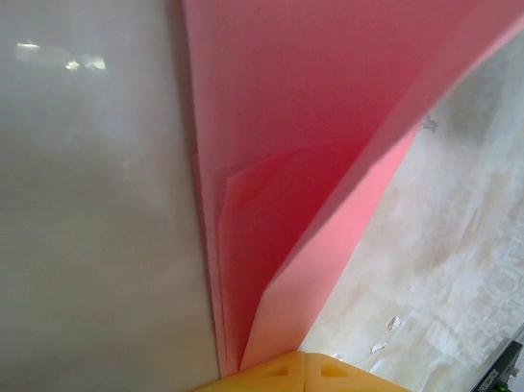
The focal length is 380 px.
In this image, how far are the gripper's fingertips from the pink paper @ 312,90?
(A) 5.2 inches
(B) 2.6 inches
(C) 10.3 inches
(B) 2.6 inches
